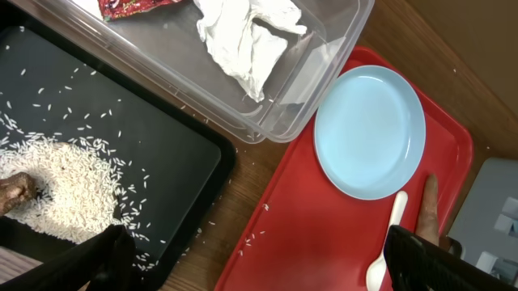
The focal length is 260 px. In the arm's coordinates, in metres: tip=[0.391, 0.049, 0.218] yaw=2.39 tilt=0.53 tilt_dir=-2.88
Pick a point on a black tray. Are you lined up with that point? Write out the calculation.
Black tray: at (187, 162)
Spot straight below the gripper: (202, 171)
Gap right in the image ≈ -0.017 m
Gap up in the image ≈ 0.010 m
Image right, in the arm's axes = (cos(yaw), sin(yaw)) = (cos(2.39), sin(2.39)) = (-0.731, 0.683)
Image up, in the arm's axes = (-sin(yaw), cos(yaw)) = (-0.683, -0.731)
Move = gap right · image right + gap up · image up = -0.017 · (-0.731, 0.683) + 0.010 · (-0.683, -0.731) = (0.006, -0.019) m
Target = tip + move = (0.391, 0.049) + (0.006, -0.019) = (0.397, 0.030) m
Length of the move = √(0.006² + (-0.019)²) = 0.01992 m
Lined up (within 0.02 m)? 0.01992 < 0.02, so yes
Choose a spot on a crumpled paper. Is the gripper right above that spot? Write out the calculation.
Crumpled paper: at (247, 36)
Spot straight below the gripper: (202, 171)
Gap right in the image ≈ 0.043 m
Gap up in the image ≈ 0.151 m
Image right, in the arm's axes = (cos(yaw), sin(yaw)) = (cos(2.39), sin(2.39)) = (-0.731, 0.683)
Image up, in the arm's axes = (-sin(yaw), cos(yaw)) = (-0.683, -0.731)
Move = gap right · image right + gap up · image up = 0.043 · (-0.731, 0.683) + 0.151 · (-0.683, -0.731) = (-0.135, -0.081) m
Target = tip + move = (0.391, 0.049) + (-0.135, -0.081) = (0.256, -0.032) m
Length of the move = √((-0.135)² + (-0.081)²) = 0.157 m
Lined up (within 0.02 m)? 0.157 ≥ 0.02, so no
